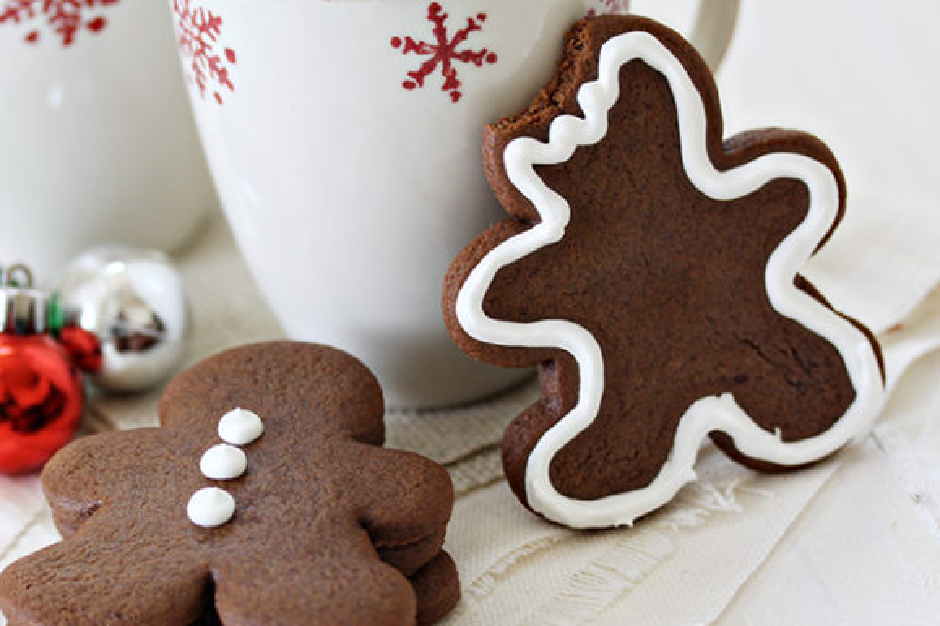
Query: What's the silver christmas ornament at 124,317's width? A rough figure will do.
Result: Something like 30 millimetres.
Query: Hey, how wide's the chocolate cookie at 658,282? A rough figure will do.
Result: It's about 70 millimetres across.
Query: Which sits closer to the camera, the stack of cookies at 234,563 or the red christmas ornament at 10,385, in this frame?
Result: The stack of cookies is the nearer one.
